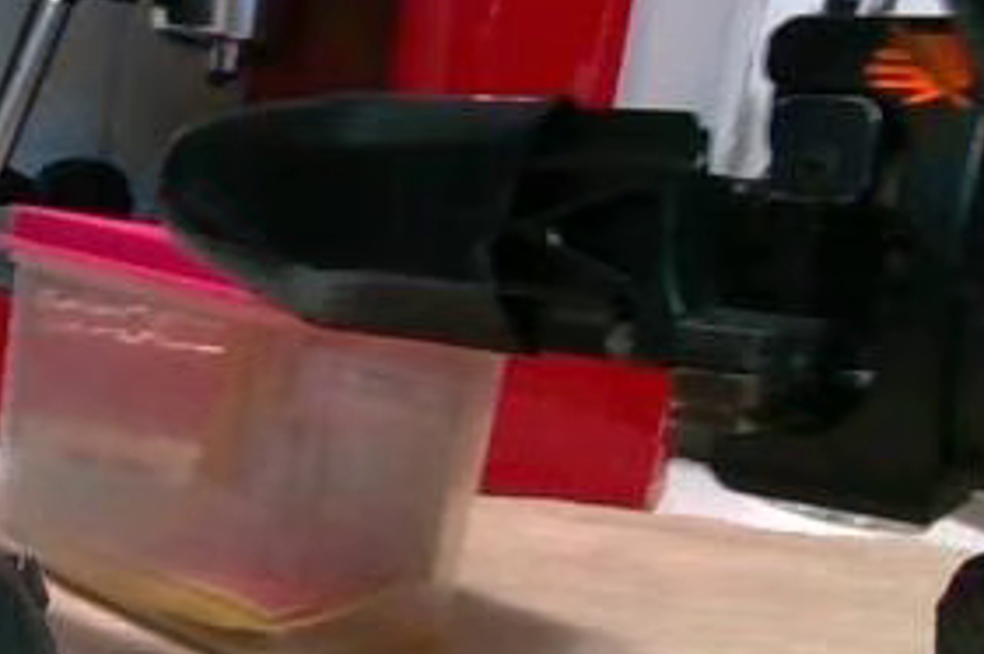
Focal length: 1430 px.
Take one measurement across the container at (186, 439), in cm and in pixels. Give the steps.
Physical span ~ 9.3 cm
Edge pixels: (9, 371), (456, 544)
Span in the image = sqrt((456 - 9)**2 + (544 - 371)**2) = 479 px
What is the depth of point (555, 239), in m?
0.163
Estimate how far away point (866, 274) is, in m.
0.160
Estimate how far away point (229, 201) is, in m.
0.178
